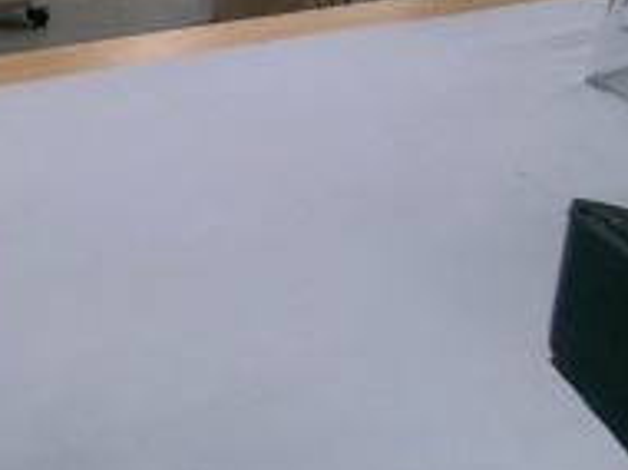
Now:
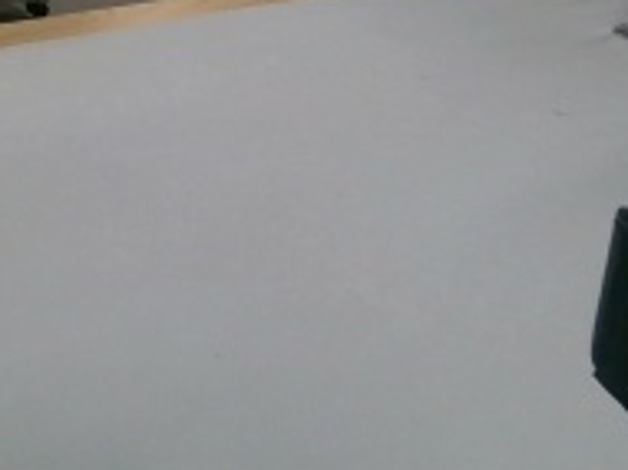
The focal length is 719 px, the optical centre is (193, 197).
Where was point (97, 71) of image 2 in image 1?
[62, 118]
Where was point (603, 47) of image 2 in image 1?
[574, 99]
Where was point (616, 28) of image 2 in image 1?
[588, 77]
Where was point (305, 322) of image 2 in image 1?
[236, 408]
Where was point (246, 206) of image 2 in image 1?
[192, 275]
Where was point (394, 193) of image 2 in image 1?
[343, 262]
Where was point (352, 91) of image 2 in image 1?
[314, 145]
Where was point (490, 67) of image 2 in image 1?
[457, 120]
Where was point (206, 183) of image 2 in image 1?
[156, 248]
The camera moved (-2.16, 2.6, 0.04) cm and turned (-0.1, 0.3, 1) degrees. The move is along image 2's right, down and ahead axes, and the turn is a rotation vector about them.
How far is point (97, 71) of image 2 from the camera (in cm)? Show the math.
In image 1: (62, 118)
Lens distortion: small
Corrected for the turn = (62, 118) rotated by (0.1, -0.3, -1) degrees = (57, 119)
Disparity in y = 119 - 71 = 48 px
Pixels from centre = 119 - 197 = -78 px
Depth = (focal length × move down - pixels from centre × move ahead) / disparity = (719 × 2.6 - (-78) × 0.04) / 48 = (1869.4 - (-3.12)) / 48 = 1872.52 / 48 = 39.0 cm
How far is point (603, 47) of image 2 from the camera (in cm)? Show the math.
In image 1: (574, 99)
Lens distortion: small
Corrected for the turn = (574, 99) rotated by (0.1, -0.3, -1) degrees = (568, 91)
Disparity in y = 91 - 47 = 44 px
Pixels from centre = 91 - 197 = -106 px
Depth = (focal length × move down - pixels from centre × move ahead) / disparity = (719 × 2.6 - (-106) × 0.04) / 44 = (1869.4 - (-4.24)) / 44 = 1873.64 / 44 = 42.6 cm
